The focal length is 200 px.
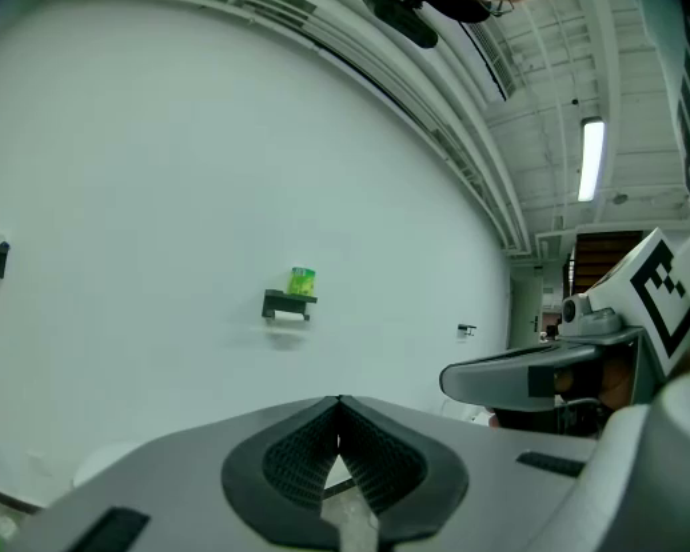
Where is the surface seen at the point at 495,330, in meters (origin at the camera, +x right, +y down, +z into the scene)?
(2.338, 0.795, 2.629)

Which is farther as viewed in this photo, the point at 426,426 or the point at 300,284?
the point at 300,284

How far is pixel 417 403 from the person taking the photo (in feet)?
4.02

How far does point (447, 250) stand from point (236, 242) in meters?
1.57

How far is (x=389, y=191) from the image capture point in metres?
1.17

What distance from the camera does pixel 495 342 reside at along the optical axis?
2630 millimetres

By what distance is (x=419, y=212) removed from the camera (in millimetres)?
1363

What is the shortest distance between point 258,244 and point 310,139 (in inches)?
22.75

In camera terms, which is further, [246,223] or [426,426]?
[246,223]

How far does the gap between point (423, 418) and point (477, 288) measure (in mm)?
2454

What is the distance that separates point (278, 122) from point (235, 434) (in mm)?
1053

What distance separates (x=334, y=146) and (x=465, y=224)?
5.447 feet

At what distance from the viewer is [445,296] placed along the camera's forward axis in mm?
1519

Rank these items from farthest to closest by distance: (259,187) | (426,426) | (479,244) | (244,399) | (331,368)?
(479,244) → (331,368) → (259,187) → (244,399) → (426,426)

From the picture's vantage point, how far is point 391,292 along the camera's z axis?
1.11 meters

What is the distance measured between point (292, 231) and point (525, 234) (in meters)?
3.42

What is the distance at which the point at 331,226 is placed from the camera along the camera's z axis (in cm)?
89.4

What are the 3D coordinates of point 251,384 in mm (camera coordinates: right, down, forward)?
(-337, 388, 621)

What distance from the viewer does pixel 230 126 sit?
2.062ft

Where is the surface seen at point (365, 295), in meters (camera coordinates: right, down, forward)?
(0.099, 0.095, 0.983)

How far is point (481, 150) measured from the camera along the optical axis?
164.3 centimetres

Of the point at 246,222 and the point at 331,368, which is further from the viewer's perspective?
the point at 331,368

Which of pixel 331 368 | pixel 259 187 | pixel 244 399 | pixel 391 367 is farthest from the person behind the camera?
pixel 391 367
